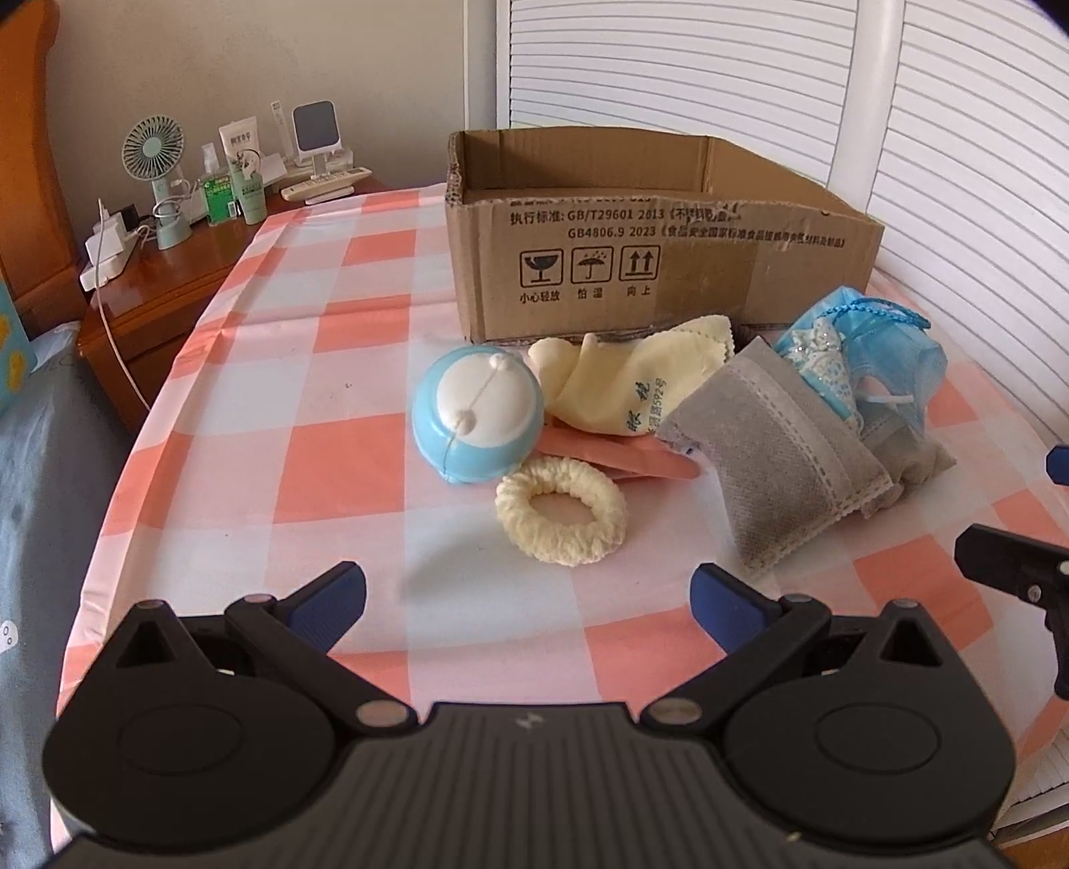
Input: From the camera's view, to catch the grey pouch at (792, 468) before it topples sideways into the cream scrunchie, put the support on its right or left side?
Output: left
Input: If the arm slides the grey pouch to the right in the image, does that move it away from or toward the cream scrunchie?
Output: away from
